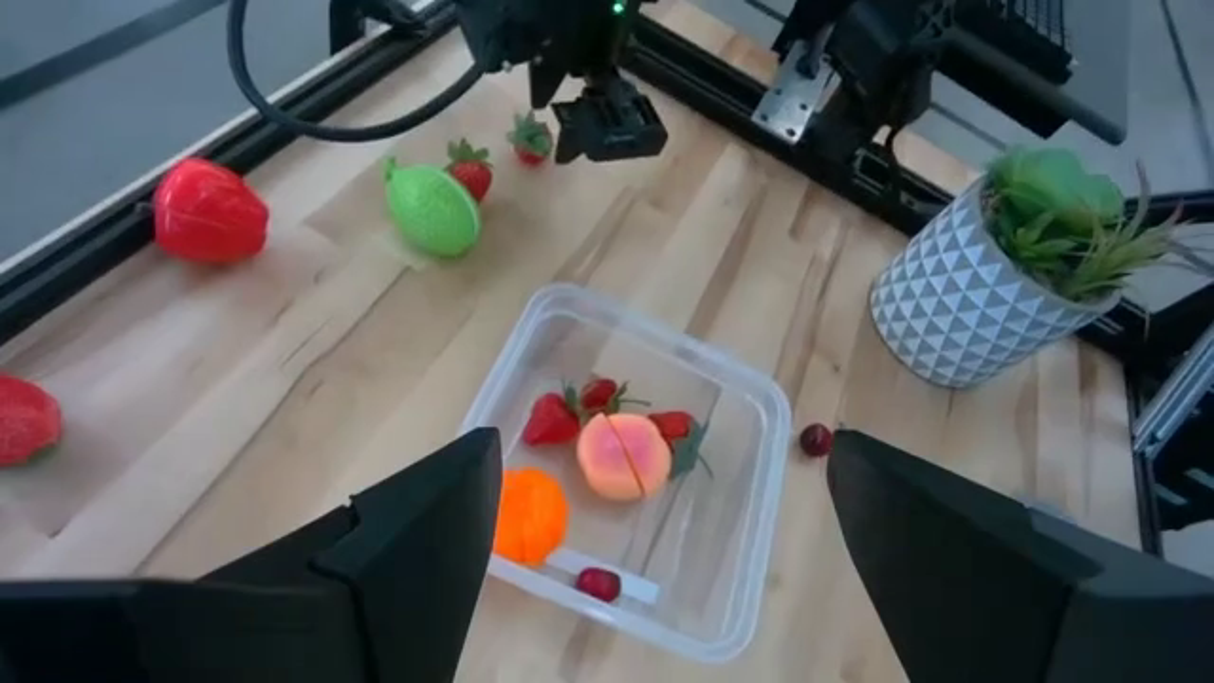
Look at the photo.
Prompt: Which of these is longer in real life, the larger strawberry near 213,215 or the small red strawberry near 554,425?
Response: larger strawberry

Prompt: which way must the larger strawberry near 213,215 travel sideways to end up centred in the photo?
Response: right

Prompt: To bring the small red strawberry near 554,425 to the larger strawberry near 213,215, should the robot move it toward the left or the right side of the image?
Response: left

